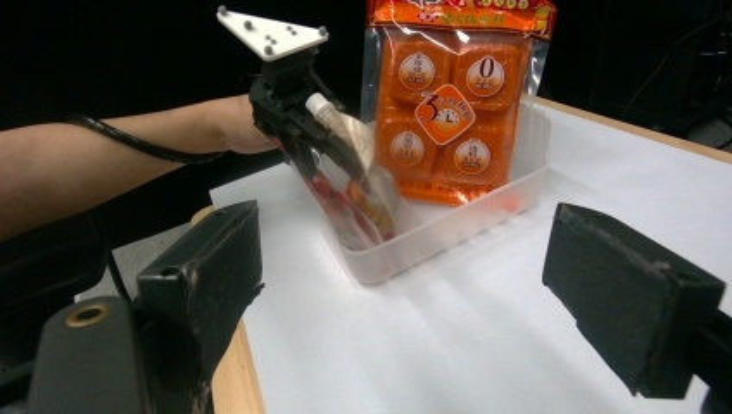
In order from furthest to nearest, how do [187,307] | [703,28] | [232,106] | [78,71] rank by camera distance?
[703,28] → [78,71] → [232,106] → [187,307]

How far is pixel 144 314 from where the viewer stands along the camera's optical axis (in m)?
0.062

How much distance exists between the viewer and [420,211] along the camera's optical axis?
42.0 cm

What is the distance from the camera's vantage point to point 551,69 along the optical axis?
1407mm

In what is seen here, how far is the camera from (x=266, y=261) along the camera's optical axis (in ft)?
1.331

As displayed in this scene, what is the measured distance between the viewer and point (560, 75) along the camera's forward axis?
1.407 meters

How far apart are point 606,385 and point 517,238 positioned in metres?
0.147

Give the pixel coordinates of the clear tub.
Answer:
(449,228)

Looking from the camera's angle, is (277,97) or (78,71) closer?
(277,97)

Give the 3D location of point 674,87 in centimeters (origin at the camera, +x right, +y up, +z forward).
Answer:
(107.6, 41.6, 129.7)

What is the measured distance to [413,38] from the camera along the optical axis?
380mm

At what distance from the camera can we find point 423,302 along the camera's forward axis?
0.321 metres

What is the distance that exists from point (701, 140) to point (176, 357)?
1912 millimetres

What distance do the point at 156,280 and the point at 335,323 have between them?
276 mm

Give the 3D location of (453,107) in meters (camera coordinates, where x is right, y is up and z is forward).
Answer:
(0.089, 0.100, 0.382)

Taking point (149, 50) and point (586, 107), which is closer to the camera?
point (149, 50)

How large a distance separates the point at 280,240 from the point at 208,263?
37.0 centimetres

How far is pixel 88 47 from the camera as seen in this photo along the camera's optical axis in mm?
970

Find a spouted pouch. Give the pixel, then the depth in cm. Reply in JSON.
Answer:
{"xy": [346, 185], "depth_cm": 33.7}
